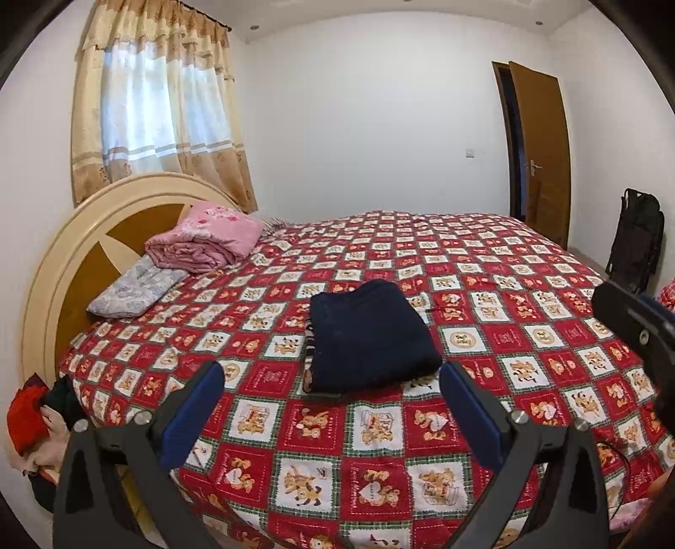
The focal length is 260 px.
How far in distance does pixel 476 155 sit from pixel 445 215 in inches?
44.82

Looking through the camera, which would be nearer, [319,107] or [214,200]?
[214,200]

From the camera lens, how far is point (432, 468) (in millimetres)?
241

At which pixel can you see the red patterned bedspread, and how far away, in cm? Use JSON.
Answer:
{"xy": [485, 296], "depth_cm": 56.3}

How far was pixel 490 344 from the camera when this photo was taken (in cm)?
41.5

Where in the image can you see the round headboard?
(63,262)

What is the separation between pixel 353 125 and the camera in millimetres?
1989

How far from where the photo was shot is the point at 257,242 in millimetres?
1382

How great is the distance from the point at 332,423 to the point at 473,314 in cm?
38.6

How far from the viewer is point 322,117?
1983 mm

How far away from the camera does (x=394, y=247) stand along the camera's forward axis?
0.99m

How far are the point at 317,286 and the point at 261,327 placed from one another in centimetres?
22.6

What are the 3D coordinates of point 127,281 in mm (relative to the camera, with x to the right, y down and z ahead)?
(-863, -31, 852)

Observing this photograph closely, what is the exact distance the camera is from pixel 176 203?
121.4cm

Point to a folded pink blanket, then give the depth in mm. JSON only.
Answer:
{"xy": [207, 245], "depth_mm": 1029}

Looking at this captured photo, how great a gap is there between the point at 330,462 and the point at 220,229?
1075 mm

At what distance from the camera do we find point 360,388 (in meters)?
0.35

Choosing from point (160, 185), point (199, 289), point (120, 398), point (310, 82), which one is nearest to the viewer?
point (120, 398)

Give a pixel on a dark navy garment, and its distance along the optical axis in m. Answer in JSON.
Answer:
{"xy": [367, 338], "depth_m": 0.416}

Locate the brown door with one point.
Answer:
(544, 152)

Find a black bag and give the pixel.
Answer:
[637,241]

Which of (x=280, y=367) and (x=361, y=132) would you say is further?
(x=361, y=132)

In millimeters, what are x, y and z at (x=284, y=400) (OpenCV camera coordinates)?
(-71, 176, 376)
